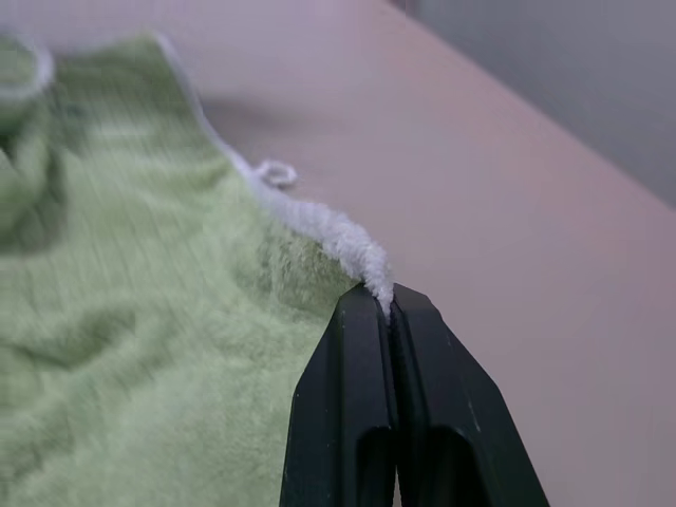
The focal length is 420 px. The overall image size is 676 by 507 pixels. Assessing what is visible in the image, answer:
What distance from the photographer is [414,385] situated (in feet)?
0.208

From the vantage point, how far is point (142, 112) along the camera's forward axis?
25.7 cm

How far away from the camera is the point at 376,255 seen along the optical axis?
0.093 metres

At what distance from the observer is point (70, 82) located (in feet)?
0.805

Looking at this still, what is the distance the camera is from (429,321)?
7.5cm

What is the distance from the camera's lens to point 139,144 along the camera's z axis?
0.240 metres

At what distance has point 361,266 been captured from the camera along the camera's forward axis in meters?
0.091

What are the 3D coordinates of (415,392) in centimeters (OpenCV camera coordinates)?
(1.3, 2.1, 6.3)

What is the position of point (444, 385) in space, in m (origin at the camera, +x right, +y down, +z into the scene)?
(0.017, 0.020, 0.063)

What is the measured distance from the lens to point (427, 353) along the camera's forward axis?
6.8 centimetres

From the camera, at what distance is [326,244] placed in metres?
0.107

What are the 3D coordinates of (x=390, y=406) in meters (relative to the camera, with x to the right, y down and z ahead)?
(0.009, 0.023, 0.061)

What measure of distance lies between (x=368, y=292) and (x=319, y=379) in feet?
0.080
